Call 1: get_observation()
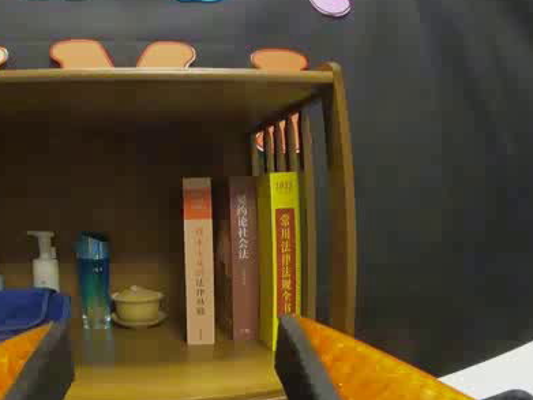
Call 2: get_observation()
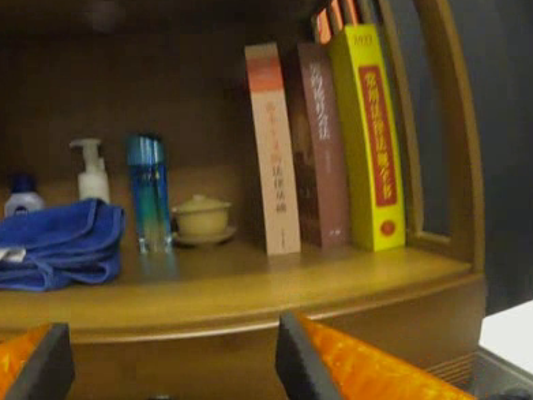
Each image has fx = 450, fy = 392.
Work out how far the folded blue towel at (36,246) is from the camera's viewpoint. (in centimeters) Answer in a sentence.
From where the picture was taken, the folded blue towel at (36,246) is about 42.0cm away.
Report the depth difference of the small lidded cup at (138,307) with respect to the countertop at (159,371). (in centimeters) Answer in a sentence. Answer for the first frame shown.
The distance from the camera to the small lidded cup at (138,307) exceeds that to the countertop at (159,371) by 16.7cm.
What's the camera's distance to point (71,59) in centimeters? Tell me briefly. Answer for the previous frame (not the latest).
The distance between the lens and point (71,59) is 101.8cm.
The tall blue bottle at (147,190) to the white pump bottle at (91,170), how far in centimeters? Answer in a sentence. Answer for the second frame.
The real-world distance between the tall blue bottle at (147,190) and the white pump bottle at (91,170) is approximately 9.5cm.
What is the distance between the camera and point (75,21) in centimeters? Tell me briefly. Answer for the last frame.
The camera is separated from point (75,21) by 55.8cm.
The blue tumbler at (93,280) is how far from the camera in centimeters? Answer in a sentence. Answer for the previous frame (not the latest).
Along the camera's viewing axis, the blue tumbler at (93,280) is 69.7cm out.
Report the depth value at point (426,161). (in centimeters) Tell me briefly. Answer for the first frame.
From the lens, point (426,161) is about 136.5cm away.
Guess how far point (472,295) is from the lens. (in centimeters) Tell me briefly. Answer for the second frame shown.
The estimated depth of point (472,295) from the camera is 36.3cm.
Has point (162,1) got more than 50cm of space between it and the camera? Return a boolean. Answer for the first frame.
True
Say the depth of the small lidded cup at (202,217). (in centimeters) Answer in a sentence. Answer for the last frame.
The image puts the small lidded cup at (202,217) at a depth of 60.9cm.
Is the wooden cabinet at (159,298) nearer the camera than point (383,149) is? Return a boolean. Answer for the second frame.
True
